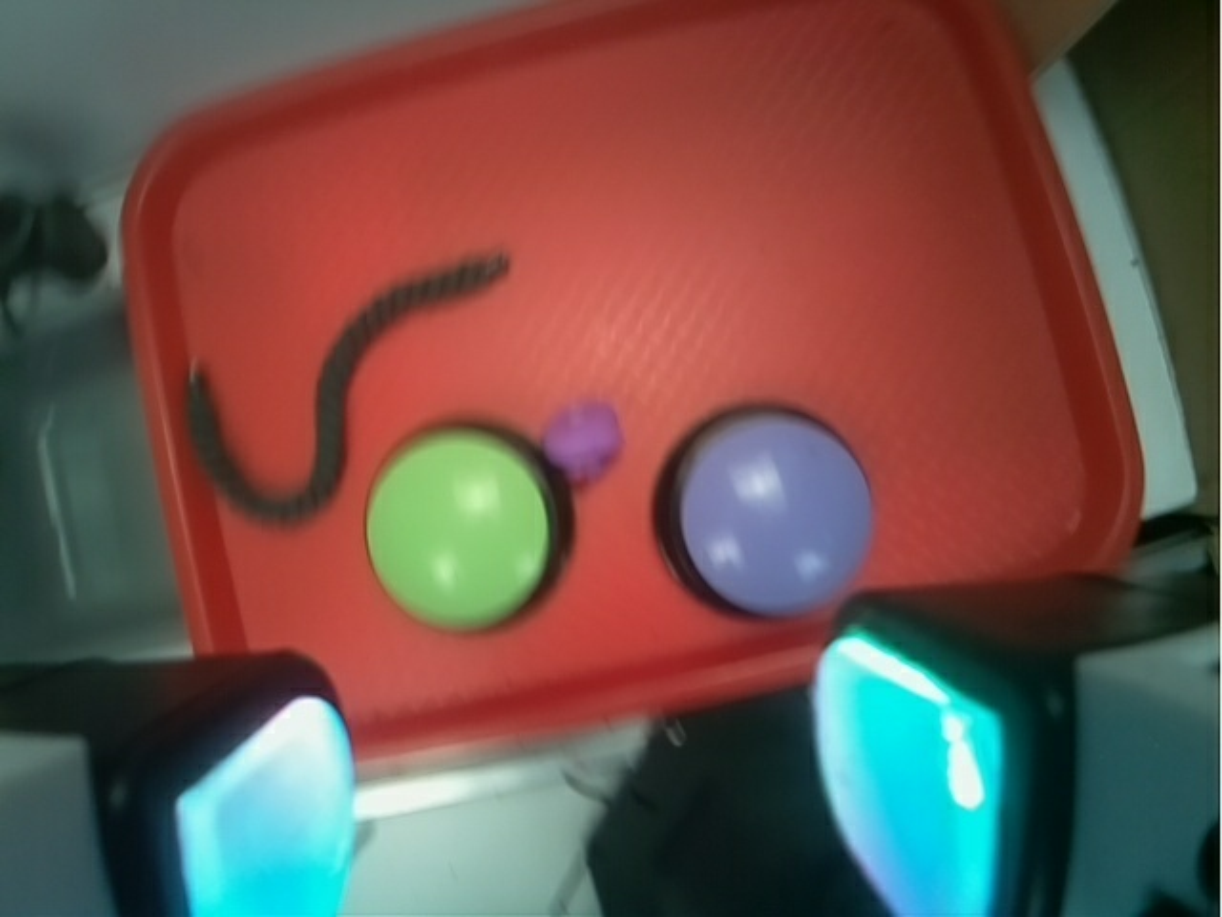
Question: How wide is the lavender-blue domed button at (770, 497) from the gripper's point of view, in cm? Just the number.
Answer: 7.8

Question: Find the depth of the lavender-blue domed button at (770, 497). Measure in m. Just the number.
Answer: 0.238

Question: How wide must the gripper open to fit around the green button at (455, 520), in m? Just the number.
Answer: 0.070

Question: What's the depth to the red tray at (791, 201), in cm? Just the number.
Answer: 27.0

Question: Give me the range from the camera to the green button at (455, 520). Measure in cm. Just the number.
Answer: 23.7

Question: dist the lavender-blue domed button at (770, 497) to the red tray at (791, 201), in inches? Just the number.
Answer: 5.2

